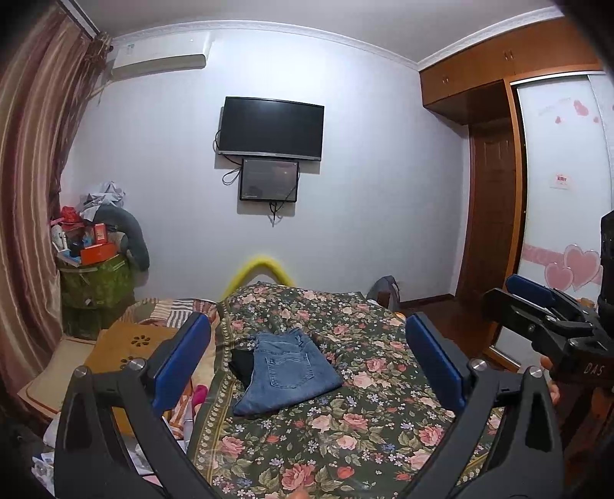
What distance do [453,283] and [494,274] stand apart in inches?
23.97

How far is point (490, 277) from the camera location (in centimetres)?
184.4

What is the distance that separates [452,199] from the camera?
215.2 centimetres

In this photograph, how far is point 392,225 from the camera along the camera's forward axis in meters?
1.978

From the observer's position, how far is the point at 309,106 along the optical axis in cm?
151.9

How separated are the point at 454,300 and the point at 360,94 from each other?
2.403 metres

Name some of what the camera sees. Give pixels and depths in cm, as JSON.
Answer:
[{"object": "dark garment", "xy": [243, 363], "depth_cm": 59.5}, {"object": "TV", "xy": [270, 129], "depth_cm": 148.1}, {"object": "floral bedspread", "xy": [345, 429], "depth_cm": 33.5}, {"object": "wardrobe", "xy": [495, 191], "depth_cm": 174.7}]

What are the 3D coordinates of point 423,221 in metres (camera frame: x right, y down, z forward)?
(1.119, -0.251, 2.082)

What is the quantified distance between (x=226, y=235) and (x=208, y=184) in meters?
0.384

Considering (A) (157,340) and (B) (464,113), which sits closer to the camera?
(A) (157,340)

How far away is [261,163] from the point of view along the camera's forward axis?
151.5 cm

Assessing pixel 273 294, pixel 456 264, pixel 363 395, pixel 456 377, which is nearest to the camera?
pixel 456 377

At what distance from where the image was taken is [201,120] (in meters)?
1.395

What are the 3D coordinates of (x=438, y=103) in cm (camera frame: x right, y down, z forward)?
(124.0, -137.2, 167.5)

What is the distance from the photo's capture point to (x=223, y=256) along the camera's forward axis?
64.17 inches

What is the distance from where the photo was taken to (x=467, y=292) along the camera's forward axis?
2.150 m

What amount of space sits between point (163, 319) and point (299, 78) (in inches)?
73.03

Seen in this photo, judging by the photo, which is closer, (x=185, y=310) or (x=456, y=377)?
(x=456, y=377)
